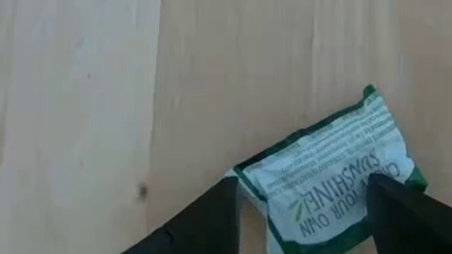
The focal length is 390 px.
Aligning the fingers with the pale green packet at 303,179, as seen in the wrist camera, takes a vertical move of 0.002 metres up.
